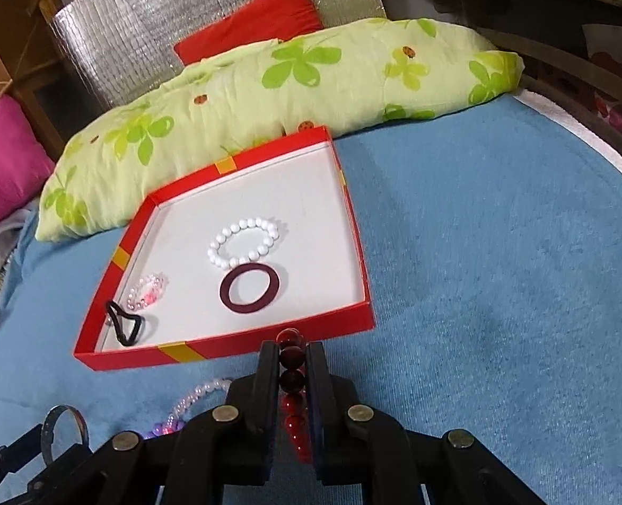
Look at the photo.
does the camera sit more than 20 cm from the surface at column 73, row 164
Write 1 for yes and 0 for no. 1
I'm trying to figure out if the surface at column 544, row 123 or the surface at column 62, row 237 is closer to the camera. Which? The surface at column 544, row 123
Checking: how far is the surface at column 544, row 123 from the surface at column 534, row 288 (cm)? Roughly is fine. Approx. 27 cm
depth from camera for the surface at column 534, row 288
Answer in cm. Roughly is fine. Approx. 18 cm
